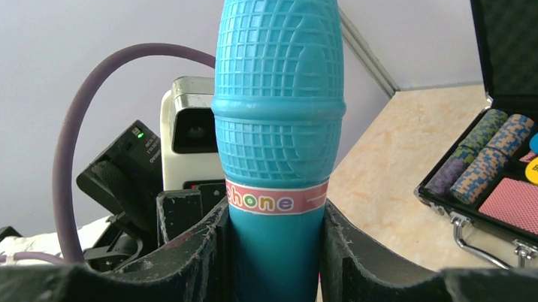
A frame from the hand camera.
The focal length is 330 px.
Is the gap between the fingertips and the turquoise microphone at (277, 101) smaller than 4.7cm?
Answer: no
